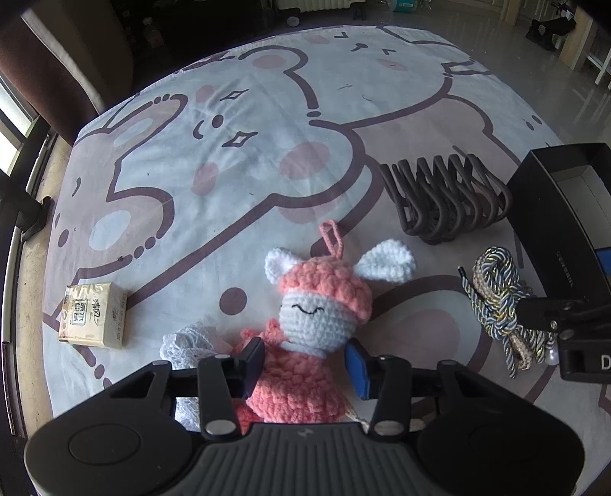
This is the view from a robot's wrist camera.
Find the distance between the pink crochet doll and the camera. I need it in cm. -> ~14.9 centimetres
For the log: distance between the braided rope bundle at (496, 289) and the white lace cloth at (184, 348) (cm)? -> ~20.1 centimetres
